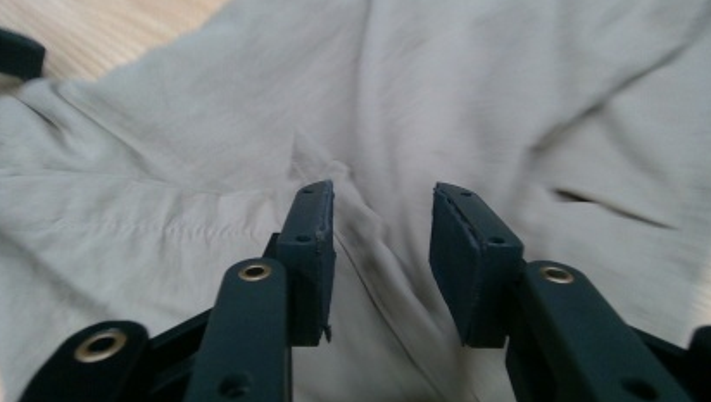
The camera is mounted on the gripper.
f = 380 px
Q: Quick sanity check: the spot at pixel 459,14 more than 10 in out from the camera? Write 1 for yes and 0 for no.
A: 0
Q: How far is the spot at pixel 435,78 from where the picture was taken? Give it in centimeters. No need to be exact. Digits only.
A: 20
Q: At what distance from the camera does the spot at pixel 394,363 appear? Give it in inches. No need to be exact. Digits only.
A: 5
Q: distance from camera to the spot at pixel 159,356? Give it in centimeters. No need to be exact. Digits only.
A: 6
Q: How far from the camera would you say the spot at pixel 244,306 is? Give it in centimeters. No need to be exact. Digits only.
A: 6
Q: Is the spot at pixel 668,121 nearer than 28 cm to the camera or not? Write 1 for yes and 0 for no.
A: 1
